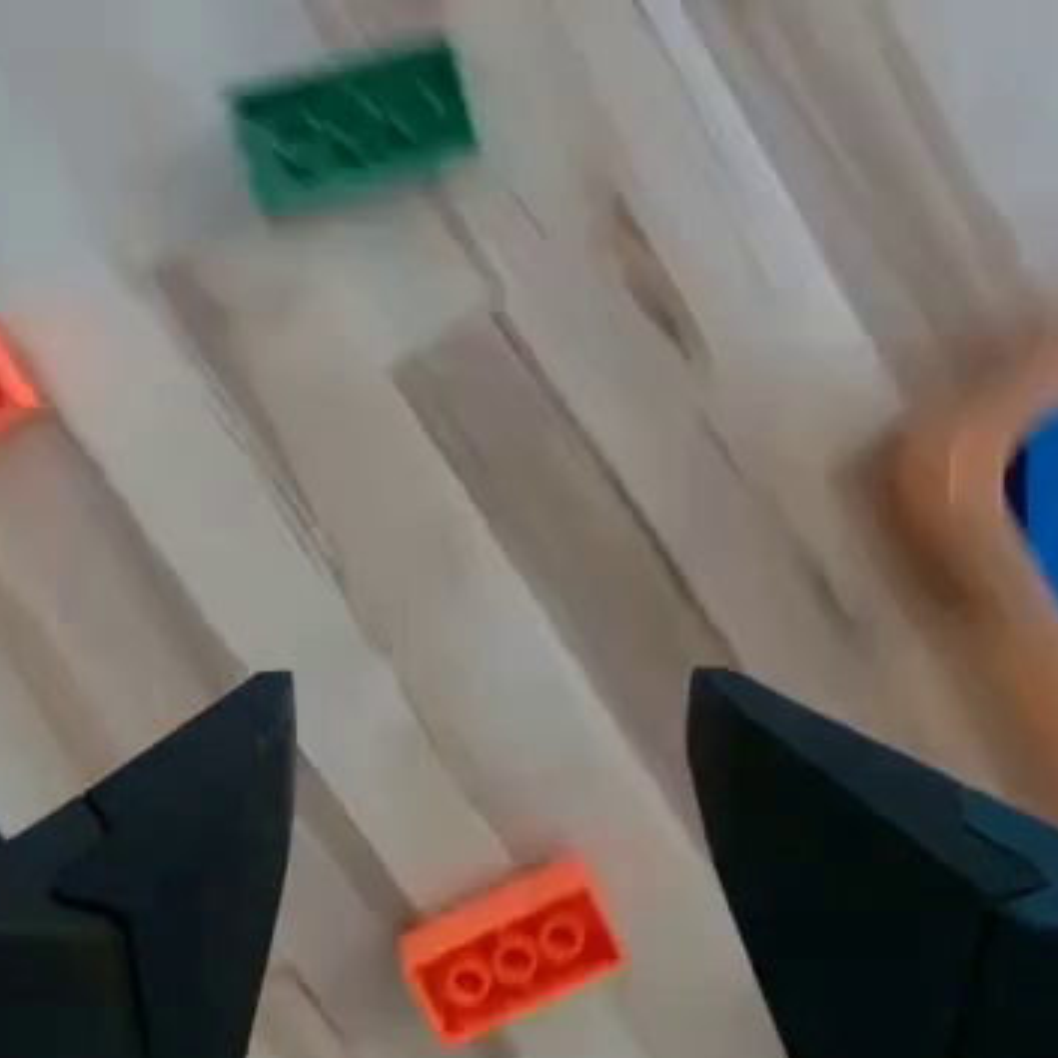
length of the red block at (511,951) (cm): 6.6
more remote of the green block at (355,130) and the red block at (511,951): red block
the red block at (511,951) width across (cm): 3.7
